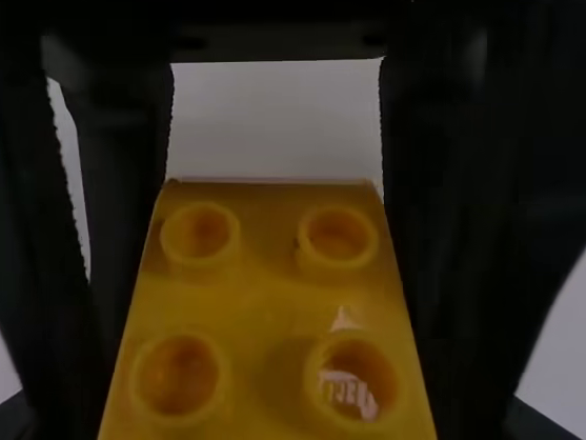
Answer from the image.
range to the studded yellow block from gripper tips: 43 mm
